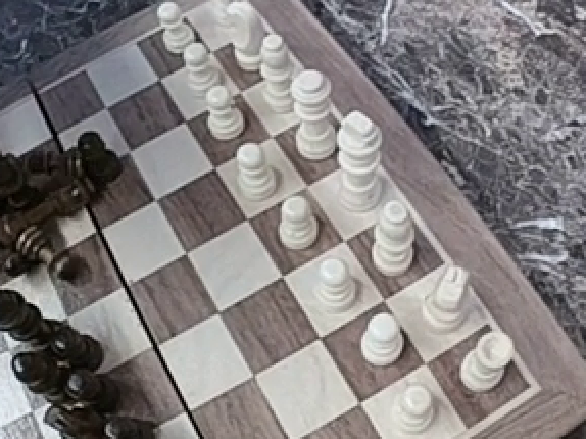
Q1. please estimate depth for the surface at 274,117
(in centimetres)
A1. 32.2 cm

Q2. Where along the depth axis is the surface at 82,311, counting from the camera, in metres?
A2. 0.286 m

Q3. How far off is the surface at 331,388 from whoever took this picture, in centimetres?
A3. 26.4 cm

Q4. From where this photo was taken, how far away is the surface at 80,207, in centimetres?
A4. 30.8 cm

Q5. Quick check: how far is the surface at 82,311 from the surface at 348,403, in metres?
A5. 0.117 m

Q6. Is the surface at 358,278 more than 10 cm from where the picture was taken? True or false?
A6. True

